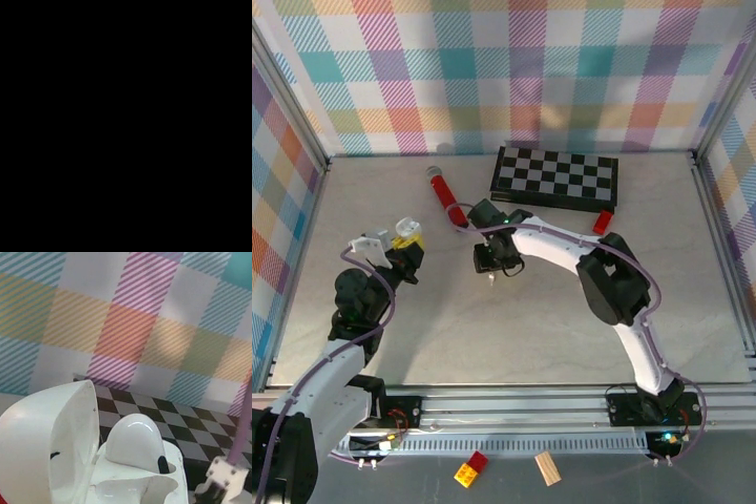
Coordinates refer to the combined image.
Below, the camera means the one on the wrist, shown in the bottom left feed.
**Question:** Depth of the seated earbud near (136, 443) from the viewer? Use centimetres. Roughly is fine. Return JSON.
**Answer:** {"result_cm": 8}

